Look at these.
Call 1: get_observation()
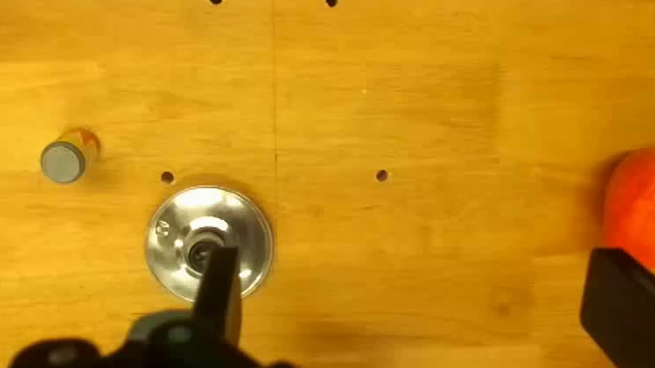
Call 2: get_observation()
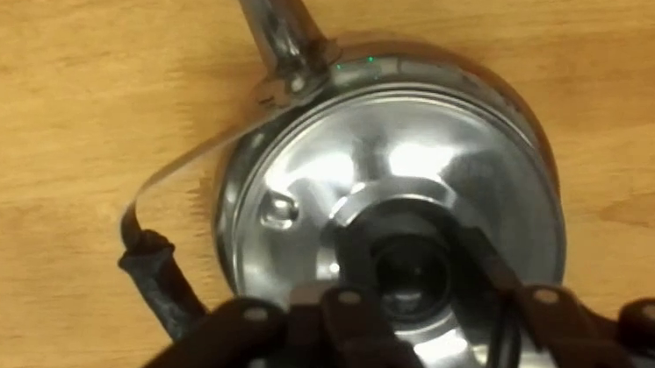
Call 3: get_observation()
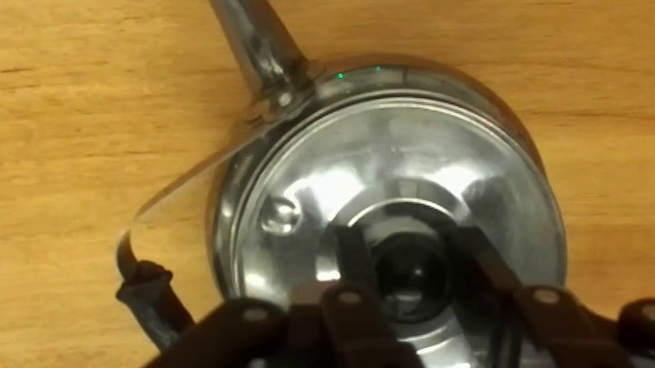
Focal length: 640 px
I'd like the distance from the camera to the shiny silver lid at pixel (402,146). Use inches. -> 6.7in
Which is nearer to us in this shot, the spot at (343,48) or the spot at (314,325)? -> The spot at (314,325)
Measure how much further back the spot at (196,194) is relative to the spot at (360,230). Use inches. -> 3.5in
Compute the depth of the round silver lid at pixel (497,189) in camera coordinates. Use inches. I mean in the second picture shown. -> 6.8in
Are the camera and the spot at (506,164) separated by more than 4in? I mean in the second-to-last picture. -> Yes
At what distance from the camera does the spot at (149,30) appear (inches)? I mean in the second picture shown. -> 9.4in
